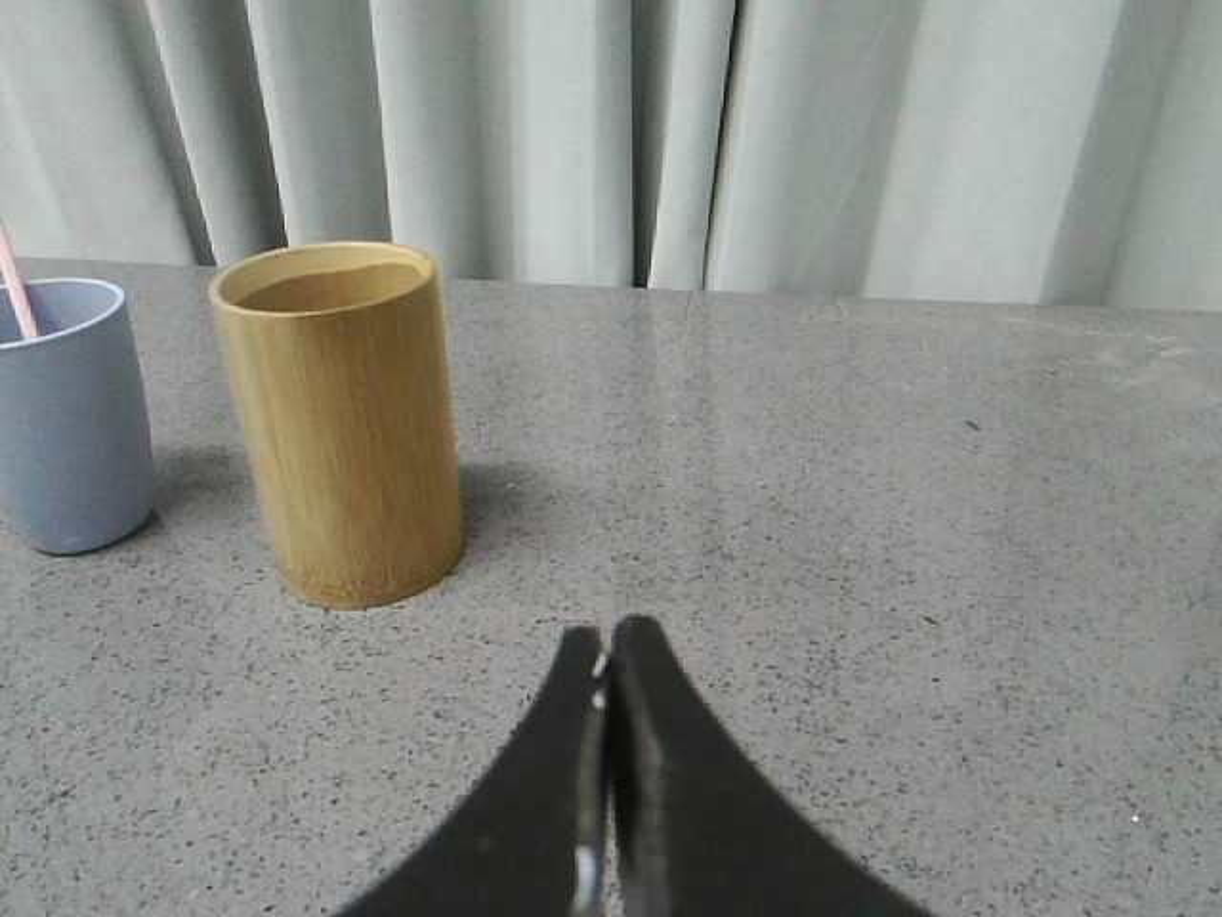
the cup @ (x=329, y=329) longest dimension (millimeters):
147
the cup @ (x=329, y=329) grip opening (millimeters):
76
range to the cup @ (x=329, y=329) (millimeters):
320
